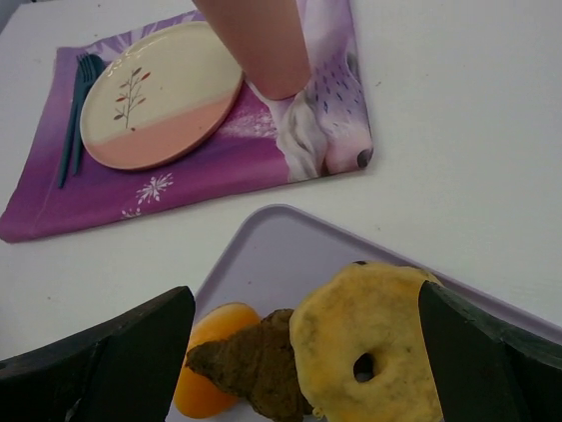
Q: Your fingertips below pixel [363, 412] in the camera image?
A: no
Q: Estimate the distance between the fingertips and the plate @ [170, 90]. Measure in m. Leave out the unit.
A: 0.389
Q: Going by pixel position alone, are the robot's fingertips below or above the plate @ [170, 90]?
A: below
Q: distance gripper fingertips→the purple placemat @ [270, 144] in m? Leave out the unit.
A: 0.248
